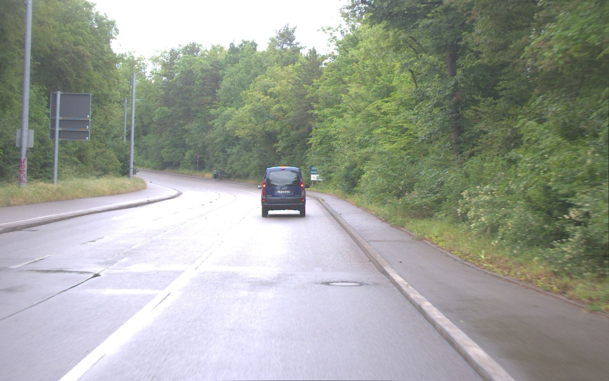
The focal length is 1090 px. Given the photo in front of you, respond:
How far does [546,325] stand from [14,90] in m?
45.7

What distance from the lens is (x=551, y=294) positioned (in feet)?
45.4

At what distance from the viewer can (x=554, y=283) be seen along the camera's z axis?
15.1 meters

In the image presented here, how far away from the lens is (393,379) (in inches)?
330

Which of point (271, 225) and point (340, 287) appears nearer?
point (340, 287)

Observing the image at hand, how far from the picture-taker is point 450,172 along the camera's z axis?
106ft

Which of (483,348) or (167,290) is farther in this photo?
(167,290)

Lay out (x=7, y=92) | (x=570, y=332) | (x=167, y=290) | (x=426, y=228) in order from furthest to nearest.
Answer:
(x=7, y=92) > (x=426, y=228) > (x=167, y=290) > (x=570, y=332)

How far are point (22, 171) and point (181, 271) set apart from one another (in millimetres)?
31037

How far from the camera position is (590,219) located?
48.0ft

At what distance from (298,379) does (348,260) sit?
1244 centimetres

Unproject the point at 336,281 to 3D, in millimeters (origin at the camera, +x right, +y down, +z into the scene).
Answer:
(516, 1427, 16489)

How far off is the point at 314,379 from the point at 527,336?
8.93 ft

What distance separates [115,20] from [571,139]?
64.4 meters

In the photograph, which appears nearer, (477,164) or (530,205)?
(530,205)

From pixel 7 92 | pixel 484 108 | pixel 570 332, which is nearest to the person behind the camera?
pixel 570 332

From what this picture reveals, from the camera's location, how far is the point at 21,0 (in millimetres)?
46562

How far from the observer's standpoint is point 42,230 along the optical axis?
2935 cm

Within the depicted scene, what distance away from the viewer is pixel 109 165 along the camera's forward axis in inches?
2834

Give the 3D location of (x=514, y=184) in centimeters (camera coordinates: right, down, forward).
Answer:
(395, -4, 2022)

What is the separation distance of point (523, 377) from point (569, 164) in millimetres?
10080

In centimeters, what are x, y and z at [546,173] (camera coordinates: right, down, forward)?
(443, -24, 1972)

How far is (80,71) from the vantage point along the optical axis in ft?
229
